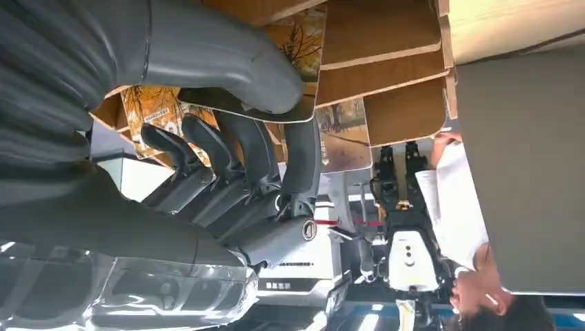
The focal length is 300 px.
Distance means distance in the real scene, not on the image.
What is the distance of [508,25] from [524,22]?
1.4cm

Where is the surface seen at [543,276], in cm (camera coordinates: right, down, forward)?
(18.7, 8.1, 22.0)

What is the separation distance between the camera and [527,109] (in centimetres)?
29.1

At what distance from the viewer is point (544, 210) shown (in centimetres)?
24.1

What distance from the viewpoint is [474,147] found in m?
0.288

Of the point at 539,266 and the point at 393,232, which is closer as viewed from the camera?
the point at 539,266

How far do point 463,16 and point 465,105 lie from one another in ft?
0.303

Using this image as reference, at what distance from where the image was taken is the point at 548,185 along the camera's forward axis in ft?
0.821

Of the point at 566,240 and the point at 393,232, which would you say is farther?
the point at 393,232

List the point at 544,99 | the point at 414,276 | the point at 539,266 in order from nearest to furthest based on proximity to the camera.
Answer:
the point at 539,266
the point at 544,99
the point at 414,276

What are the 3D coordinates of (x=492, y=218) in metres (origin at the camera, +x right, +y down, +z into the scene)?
(0.169, 0.043, 0.252)

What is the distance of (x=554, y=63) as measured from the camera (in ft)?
1.017

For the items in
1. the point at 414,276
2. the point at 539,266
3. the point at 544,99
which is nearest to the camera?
the point at 539,266

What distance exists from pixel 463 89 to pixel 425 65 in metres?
0.223

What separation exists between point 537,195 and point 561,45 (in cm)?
18.7

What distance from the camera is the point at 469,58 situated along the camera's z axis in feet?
1.115

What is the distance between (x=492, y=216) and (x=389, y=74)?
0.590ft

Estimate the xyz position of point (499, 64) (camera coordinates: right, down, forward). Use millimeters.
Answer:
(232, -116, 332)

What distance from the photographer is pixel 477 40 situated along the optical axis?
0.304 meters

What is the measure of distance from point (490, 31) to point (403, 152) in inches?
83.01

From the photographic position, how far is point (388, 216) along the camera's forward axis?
2.008m

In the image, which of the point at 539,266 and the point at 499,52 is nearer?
the point at 539,266

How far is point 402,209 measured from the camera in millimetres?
2026
